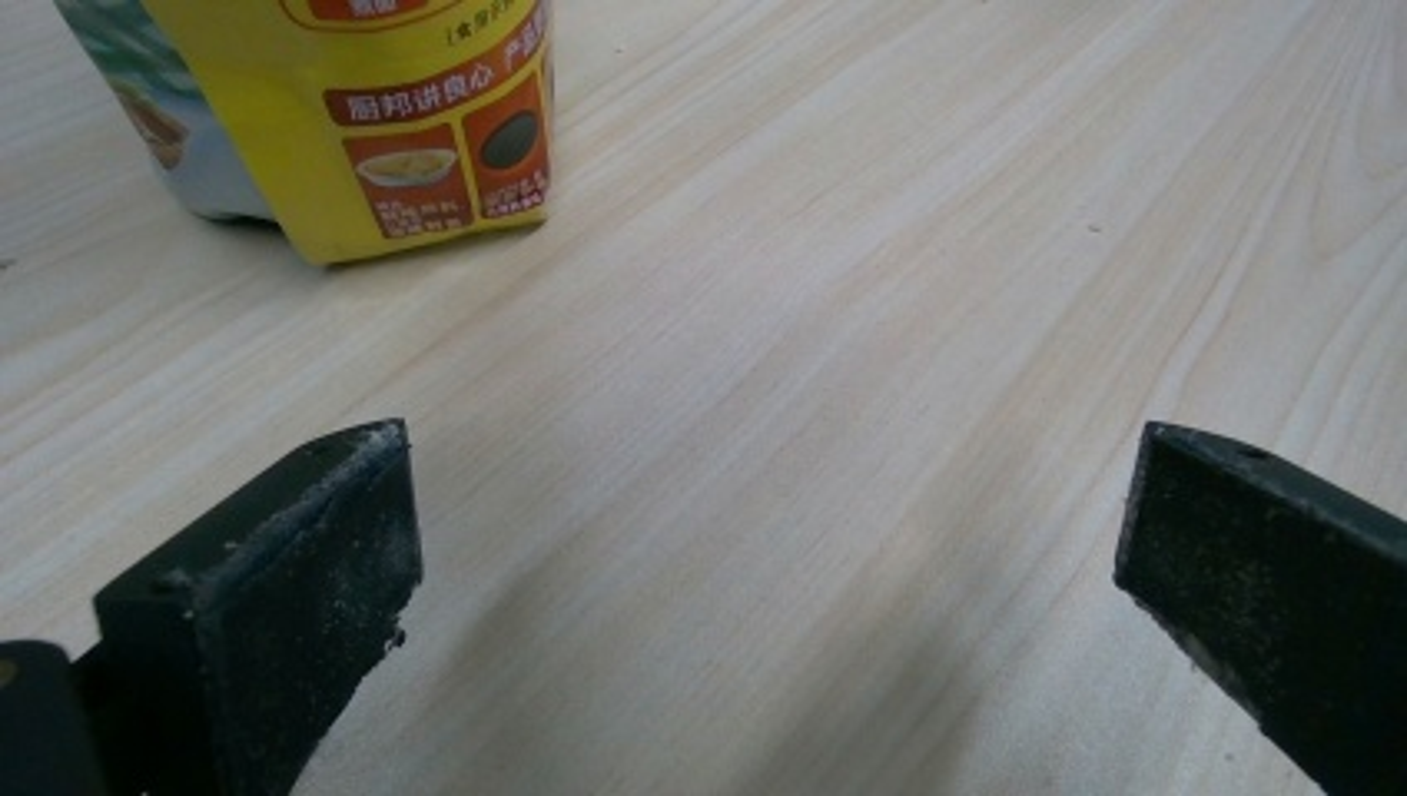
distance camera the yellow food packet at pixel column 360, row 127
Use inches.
4.2
